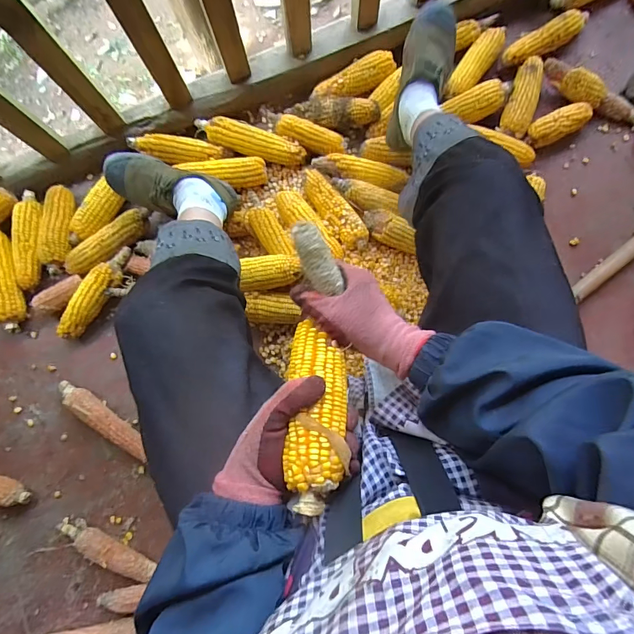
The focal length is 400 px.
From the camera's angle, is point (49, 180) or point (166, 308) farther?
point (49, 180)

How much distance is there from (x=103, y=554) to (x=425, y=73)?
0.97 m

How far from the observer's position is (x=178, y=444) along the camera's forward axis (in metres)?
0.37

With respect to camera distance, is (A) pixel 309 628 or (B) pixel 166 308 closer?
(A) pixel 309 628

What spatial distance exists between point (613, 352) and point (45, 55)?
3.613ft

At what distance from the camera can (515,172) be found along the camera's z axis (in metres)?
0.40

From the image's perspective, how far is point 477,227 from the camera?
0.39m

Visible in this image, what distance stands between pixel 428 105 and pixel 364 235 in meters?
0.23

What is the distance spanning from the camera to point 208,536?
30.3 cm

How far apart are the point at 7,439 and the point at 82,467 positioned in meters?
0.15

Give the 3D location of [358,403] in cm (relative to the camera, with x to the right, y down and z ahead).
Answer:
(4.8, 10.1, 45.9)

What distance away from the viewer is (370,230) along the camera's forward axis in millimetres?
765

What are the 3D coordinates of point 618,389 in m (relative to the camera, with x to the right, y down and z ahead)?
(0.182, 0.044, 0.239)

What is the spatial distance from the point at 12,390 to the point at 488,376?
853 mm

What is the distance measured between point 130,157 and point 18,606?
0.81m

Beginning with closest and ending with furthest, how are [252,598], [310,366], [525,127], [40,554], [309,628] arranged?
[309,628] → [252,598] → [310,366] → [40,554] → [525,127]

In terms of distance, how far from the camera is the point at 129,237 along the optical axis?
0.77 m

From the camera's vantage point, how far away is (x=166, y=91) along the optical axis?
75.2 cm

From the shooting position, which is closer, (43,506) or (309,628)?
(309,628)

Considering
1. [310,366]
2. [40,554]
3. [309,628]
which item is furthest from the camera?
[40,554]

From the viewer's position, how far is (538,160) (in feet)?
2.68

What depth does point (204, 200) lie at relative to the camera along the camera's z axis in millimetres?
669

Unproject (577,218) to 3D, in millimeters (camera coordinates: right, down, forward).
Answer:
(528, -201, 804)
